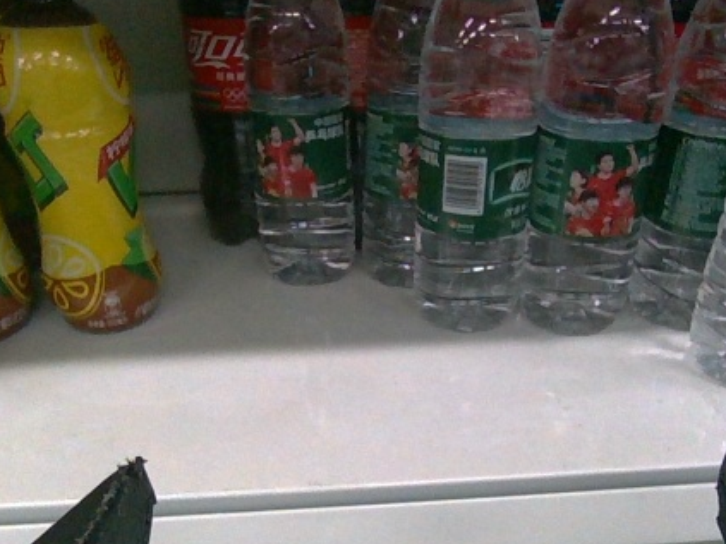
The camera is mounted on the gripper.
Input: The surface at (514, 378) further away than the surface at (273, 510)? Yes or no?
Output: Yes
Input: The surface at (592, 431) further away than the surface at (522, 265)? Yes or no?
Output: No
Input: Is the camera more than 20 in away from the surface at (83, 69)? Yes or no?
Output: No
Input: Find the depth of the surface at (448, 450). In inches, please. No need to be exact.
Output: 12 in
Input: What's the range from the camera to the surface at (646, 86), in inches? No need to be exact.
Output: 13 in
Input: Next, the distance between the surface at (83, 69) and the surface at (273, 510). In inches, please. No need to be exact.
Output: 9 in
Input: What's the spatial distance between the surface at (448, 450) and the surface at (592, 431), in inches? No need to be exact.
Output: 3 in
